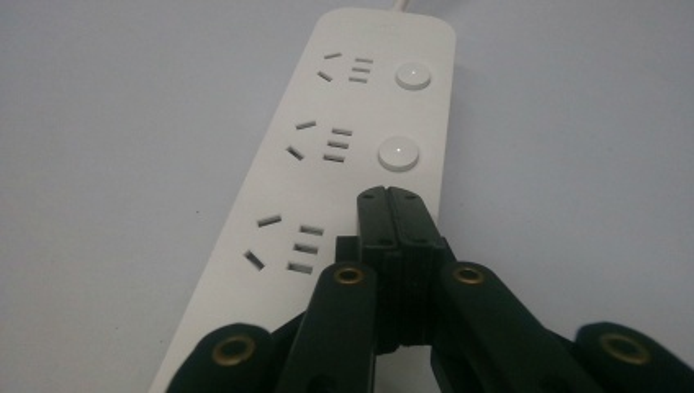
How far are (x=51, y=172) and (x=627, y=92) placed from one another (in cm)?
29.3

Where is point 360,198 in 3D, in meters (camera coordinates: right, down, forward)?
(0.004, 0.000, 0.098)

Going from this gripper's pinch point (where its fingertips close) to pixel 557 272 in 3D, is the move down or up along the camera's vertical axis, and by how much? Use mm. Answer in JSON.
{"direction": "down", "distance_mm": 21}

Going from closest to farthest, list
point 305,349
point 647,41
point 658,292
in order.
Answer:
point 305,349
point 658,292
point 647,41

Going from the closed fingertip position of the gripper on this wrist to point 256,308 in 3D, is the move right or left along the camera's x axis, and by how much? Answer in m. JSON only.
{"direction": "left", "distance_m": 0.034}

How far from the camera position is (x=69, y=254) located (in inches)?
5.68

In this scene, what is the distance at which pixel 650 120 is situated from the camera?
0.581 ft

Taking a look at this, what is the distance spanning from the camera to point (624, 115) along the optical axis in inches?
7.05

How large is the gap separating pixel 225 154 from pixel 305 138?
57mm

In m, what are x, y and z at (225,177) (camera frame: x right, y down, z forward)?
(-0.056, -0.009, 0.164)

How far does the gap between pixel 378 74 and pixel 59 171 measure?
15.6 cm

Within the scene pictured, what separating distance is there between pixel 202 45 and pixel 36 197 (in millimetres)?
121

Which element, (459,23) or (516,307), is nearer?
(516,307)

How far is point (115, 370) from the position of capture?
0.398 ft

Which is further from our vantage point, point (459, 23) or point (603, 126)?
point (459, 23)

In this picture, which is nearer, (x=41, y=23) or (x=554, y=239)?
(x=554, y=239)

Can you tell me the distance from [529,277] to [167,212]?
15.2cm

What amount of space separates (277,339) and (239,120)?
5.52 inches

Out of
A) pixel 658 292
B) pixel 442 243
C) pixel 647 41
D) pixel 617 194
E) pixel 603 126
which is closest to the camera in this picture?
pixel 442 243

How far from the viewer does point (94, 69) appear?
0.205m

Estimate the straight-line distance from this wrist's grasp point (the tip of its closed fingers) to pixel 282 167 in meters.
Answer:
0.039

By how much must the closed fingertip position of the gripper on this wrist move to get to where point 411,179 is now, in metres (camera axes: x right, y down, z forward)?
(0.014, -0.015, 0.010)

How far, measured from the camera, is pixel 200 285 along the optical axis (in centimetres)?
10.3

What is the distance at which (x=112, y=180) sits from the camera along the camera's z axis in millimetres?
163

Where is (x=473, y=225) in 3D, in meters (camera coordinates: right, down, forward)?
(0.054, 0.011, 0.149)

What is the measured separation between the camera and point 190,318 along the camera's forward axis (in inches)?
3.86

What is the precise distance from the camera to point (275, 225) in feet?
0.373
